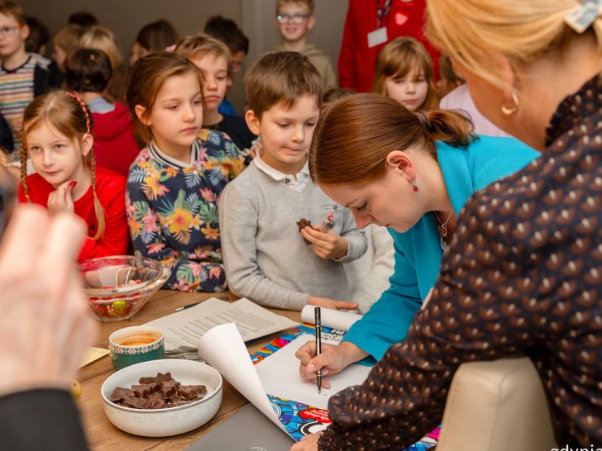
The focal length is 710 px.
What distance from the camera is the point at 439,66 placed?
13.5ft

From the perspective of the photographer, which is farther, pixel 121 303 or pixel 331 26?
pixel 331 26

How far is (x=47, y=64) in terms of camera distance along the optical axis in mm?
4518

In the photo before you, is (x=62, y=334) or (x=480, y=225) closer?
(x=62, y=334)

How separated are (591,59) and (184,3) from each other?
575 centimetres

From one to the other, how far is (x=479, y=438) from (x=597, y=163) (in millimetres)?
357

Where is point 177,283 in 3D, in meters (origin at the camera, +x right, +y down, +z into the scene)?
(-0.36, 0.17, 2.05)

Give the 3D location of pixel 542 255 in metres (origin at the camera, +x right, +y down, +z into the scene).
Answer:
(0.28, 0.03, 0.83)

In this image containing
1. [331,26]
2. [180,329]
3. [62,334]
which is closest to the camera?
[62,334]

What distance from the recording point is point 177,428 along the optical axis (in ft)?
4.01

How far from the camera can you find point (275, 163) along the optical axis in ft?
7.24

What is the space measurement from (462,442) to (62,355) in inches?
22.1

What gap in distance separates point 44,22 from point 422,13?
4239 mm

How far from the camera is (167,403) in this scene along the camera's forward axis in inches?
49.7

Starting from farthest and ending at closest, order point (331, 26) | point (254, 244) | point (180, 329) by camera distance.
1. point (331, 26)
2. point (254, 244)
3. point (180, 329)

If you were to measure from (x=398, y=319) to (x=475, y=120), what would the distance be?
6.57 ft

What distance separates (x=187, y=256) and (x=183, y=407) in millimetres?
1088

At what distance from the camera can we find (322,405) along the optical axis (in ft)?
4.41

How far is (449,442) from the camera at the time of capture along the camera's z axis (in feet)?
2.94

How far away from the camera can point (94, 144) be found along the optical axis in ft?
10.4

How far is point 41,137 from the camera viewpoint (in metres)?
2.32

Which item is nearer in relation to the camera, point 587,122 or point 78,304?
point 78,304

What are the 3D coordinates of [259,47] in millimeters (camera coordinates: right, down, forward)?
(-342, -1458, 5801)
